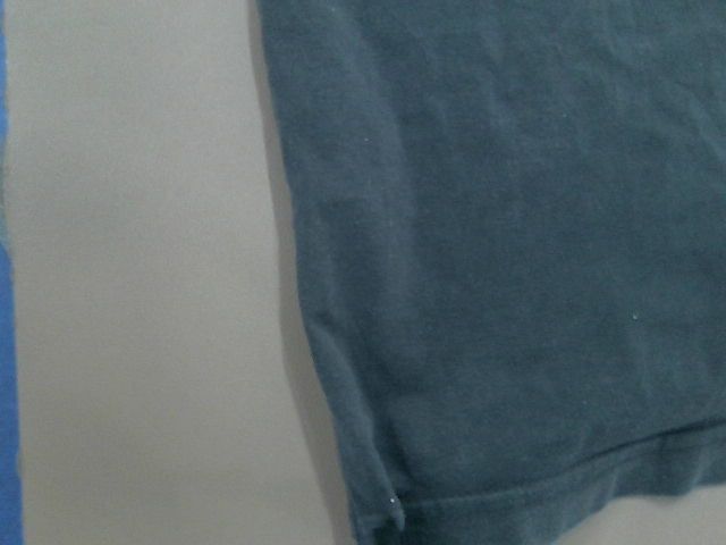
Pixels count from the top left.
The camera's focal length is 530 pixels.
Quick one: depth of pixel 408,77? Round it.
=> Approximately 19 centimetres
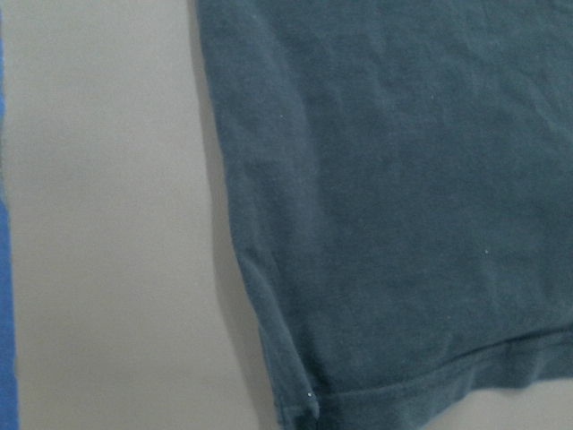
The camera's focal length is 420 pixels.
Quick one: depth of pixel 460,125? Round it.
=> Approximately 20 centimetres
